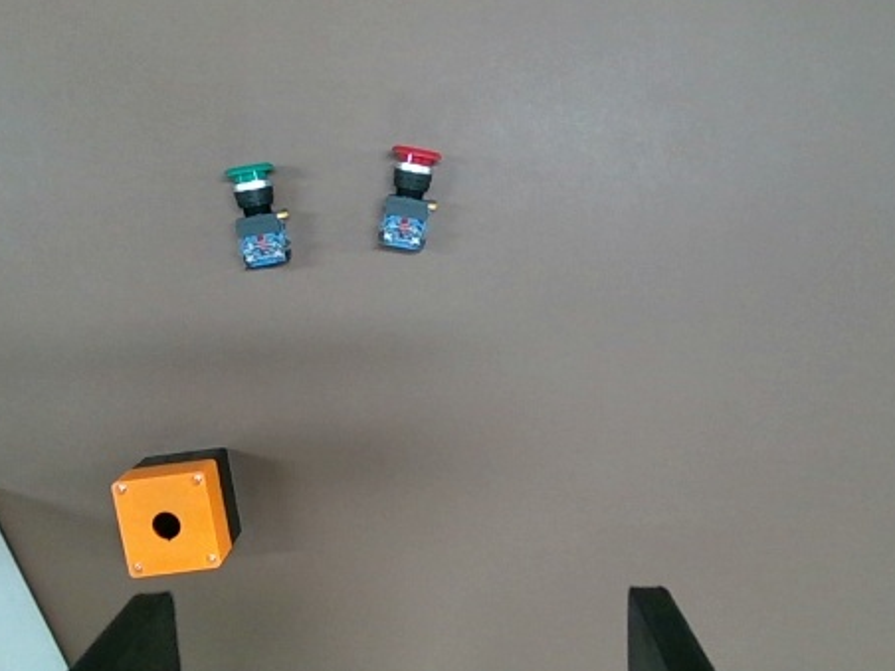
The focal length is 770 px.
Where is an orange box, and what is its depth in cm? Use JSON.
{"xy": [175, 499], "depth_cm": 58.4}
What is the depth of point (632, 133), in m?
0.607
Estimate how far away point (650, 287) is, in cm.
62.6
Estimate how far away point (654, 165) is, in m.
0.611
